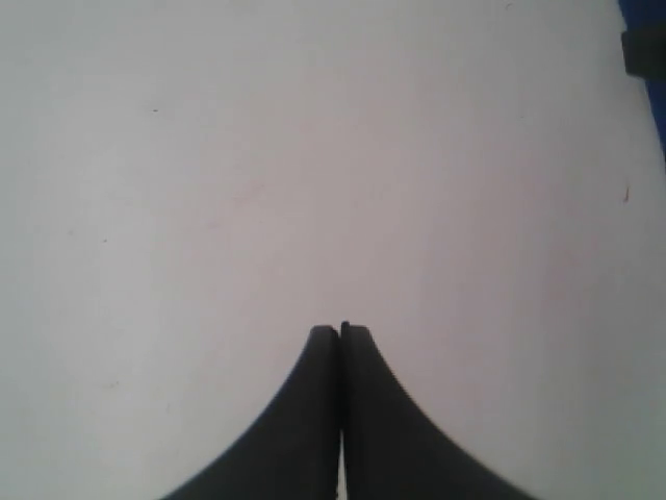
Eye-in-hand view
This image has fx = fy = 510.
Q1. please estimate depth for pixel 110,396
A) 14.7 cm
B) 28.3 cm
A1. B

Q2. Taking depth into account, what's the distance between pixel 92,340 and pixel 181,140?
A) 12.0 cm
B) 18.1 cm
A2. A

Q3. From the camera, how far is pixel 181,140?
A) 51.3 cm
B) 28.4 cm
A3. B

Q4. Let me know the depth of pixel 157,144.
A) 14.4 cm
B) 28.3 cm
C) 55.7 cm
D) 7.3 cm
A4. B

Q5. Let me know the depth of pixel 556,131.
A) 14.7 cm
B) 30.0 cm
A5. B

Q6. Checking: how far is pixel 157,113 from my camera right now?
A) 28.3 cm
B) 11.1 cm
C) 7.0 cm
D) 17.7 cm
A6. A

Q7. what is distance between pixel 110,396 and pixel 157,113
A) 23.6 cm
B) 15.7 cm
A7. B

